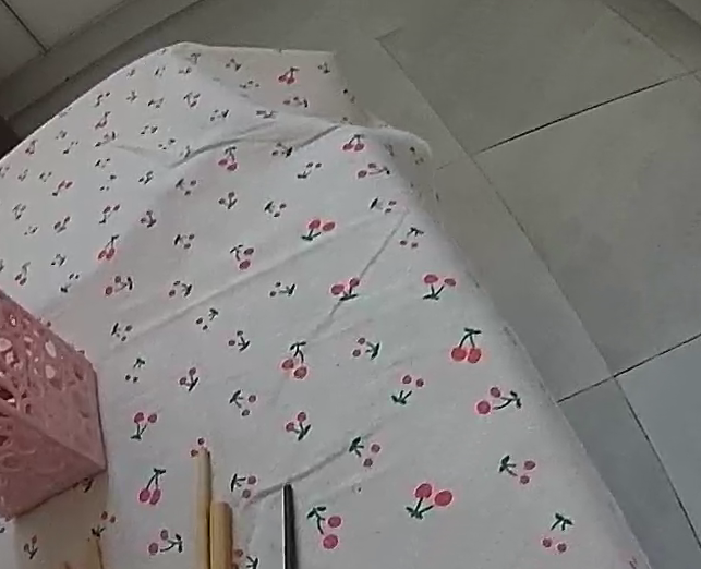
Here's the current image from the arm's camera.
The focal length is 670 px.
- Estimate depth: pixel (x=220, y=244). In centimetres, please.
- 36.1 cm
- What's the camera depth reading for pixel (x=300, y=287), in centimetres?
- 32.4 cm
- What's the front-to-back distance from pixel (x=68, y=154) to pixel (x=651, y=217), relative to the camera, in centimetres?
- 12.7 cm
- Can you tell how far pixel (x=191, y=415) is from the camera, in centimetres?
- 30.2 cm
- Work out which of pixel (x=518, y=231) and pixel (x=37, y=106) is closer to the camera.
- pixel (x=518, y=231)
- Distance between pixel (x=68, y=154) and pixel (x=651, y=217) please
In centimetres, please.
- 51.2 cm
